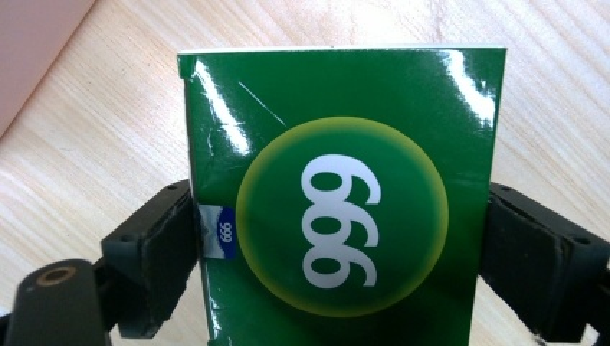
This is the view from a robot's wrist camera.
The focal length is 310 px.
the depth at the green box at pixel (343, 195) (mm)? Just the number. 69
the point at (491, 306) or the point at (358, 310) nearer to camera point at (358, 310)
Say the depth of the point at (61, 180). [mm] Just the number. 164
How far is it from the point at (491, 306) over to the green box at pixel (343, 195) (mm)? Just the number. 152
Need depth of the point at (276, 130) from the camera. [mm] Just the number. 67
